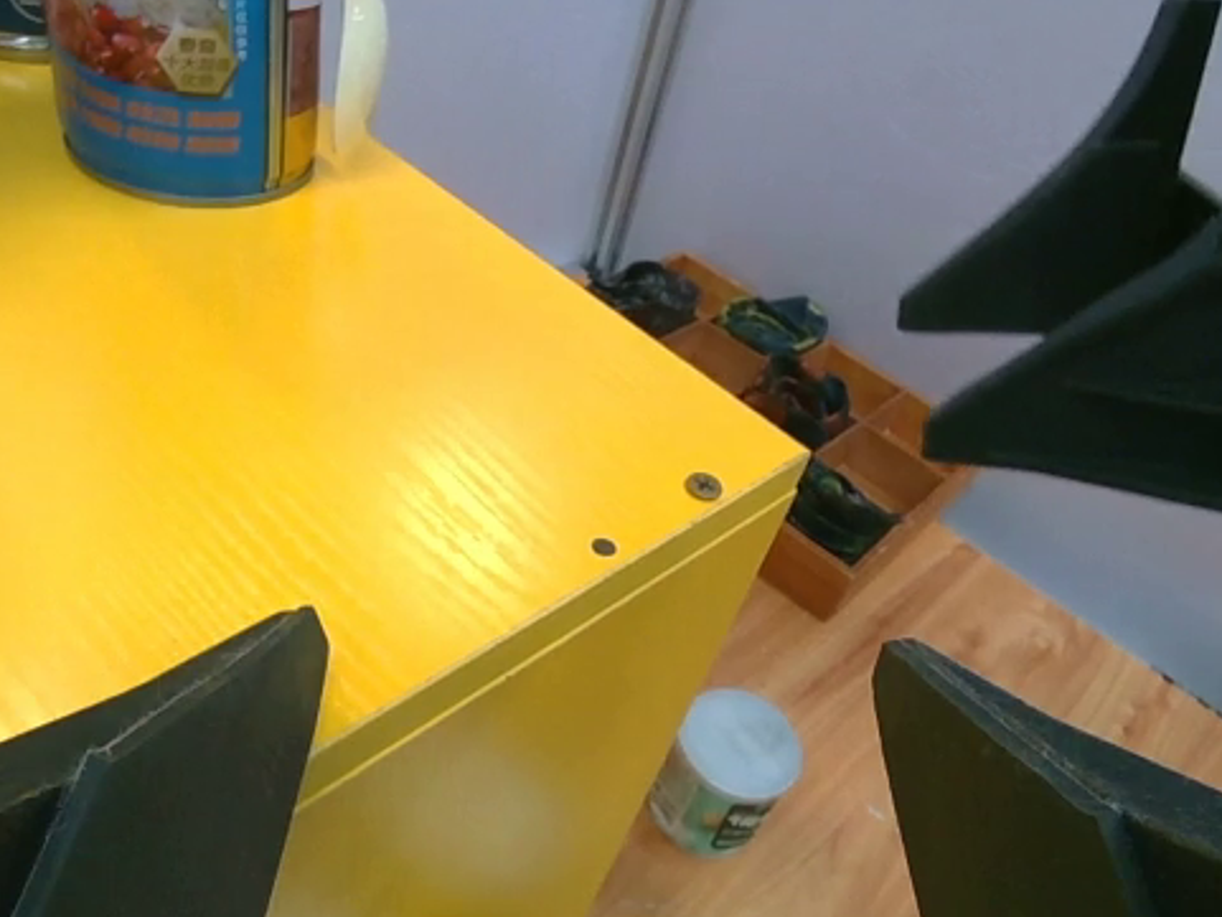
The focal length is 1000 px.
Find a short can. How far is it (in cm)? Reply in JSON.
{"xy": [181, 3], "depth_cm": 21.9}
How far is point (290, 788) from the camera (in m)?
0.14
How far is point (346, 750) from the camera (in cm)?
15.7
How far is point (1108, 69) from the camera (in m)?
0.69
